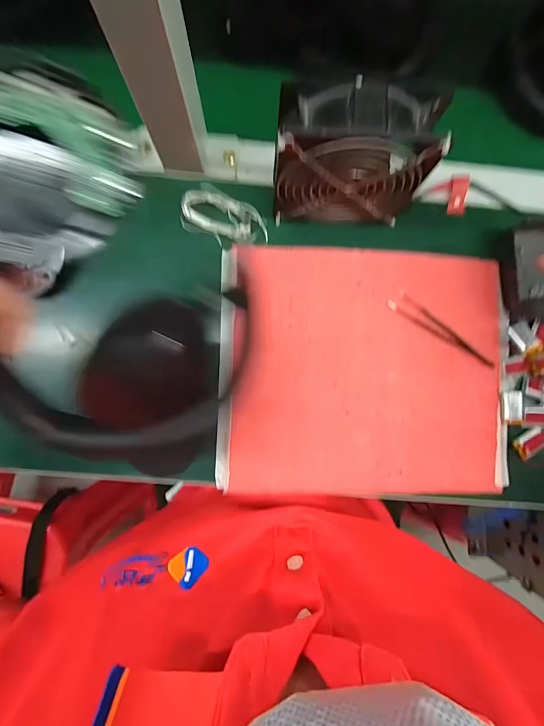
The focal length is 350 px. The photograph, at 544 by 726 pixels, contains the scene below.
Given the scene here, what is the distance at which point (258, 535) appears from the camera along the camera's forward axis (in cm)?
27.7

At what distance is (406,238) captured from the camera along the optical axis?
36.8 centimetres

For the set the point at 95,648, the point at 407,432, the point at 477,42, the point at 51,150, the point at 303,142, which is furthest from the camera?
the point at 477,42

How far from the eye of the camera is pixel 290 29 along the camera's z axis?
0.35 m

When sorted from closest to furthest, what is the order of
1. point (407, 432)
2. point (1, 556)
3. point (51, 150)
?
point (51, 150) < point (407, 432) < point (1, 556)

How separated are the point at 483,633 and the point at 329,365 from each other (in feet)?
0.72

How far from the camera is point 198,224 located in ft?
1.11

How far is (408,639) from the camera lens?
20.9 centimetres

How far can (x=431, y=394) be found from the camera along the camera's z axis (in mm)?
343

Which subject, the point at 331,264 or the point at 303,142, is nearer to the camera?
the point at 303,142

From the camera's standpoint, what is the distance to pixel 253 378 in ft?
1.10

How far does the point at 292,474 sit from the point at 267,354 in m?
0.12

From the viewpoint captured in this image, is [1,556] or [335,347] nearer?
[335,347]

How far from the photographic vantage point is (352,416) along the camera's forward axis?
0.34m

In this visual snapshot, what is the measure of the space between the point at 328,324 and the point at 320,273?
0.164ft

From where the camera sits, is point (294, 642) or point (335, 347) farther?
point (335, 347)

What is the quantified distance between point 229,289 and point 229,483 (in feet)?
0.60

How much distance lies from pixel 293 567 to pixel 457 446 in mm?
200

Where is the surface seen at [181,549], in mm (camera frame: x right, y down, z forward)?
(-67, 137, 259)

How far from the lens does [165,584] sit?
0.766 feet

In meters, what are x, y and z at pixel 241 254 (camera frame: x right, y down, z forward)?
(-0.030, -0.105, 0.338)

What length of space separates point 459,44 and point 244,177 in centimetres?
28.4

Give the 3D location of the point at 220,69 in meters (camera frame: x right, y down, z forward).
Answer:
(-0.050, -0.283, 0.340)
